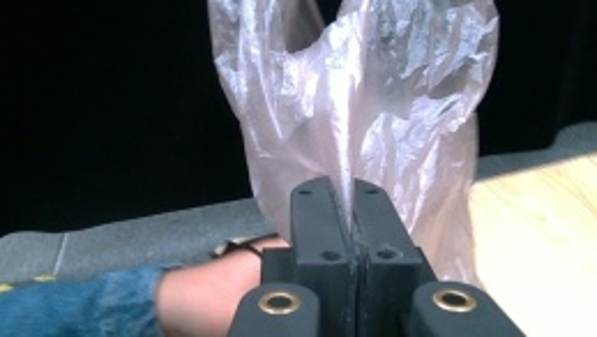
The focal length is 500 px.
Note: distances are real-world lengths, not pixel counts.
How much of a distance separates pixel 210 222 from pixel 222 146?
31.2 cm

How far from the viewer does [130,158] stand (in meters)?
1.300

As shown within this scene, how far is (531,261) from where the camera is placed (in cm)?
48.0

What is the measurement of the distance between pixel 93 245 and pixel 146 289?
4.250 feet

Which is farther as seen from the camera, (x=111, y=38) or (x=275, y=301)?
(x=111, y=38)

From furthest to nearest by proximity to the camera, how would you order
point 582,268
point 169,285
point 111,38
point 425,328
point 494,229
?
point 111,38 > point 494,229 > point 582,268 > point 169,285 > point 425,328

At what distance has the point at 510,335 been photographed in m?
0.064

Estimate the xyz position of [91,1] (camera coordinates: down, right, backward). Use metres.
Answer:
(-0.357, -0.444, -1.067)

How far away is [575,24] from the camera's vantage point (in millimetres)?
1251

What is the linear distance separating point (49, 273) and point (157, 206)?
0.346 meters

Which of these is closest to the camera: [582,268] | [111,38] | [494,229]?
[582,268]

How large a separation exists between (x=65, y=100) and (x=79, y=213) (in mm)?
355

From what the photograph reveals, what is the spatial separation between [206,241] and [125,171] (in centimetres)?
30.7

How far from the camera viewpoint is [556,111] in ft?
4.534

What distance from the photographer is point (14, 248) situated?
4.795 ft

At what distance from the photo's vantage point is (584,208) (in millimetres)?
532

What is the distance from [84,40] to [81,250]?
2.241ft

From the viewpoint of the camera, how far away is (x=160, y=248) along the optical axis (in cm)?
146.2

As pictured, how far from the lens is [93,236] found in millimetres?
1548

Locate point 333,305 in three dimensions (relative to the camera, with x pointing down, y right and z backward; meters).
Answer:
(0.022, 0.006, -0.081)

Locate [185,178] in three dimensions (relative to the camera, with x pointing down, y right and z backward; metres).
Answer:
(0.029, -0.308, -1.359)

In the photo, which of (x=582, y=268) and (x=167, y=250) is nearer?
(x=582, y=268)

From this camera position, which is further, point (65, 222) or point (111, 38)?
point (65, 222)
